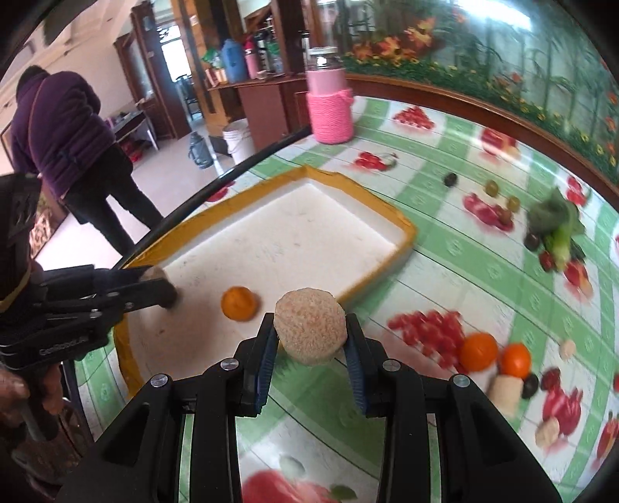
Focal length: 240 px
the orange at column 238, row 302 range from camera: 19.7 cm
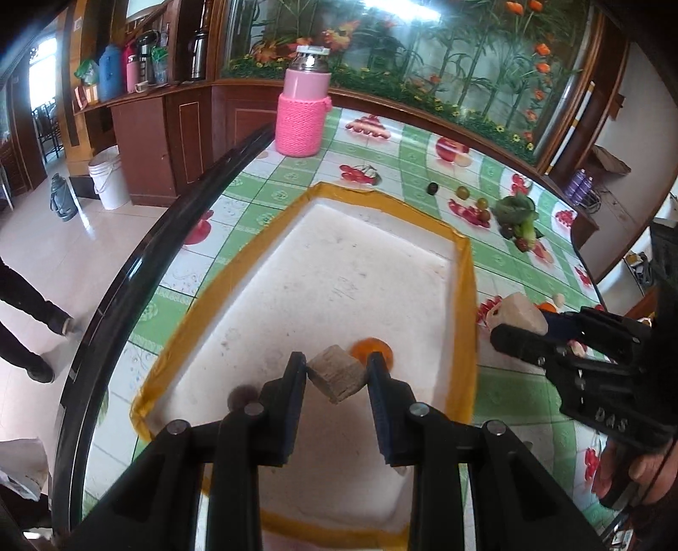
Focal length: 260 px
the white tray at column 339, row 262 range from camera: 25.3 cm
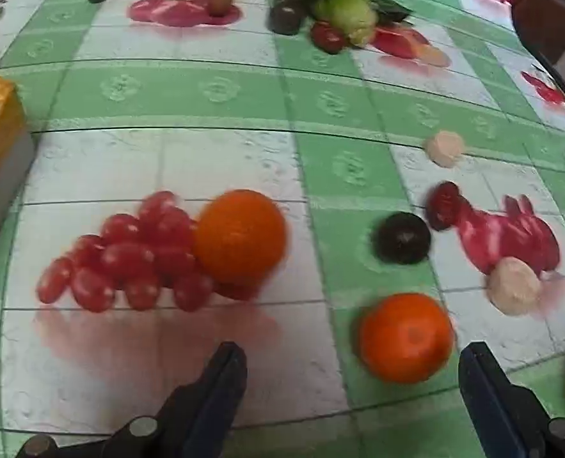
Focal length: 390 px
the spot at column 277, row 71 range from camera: 23.4 cm
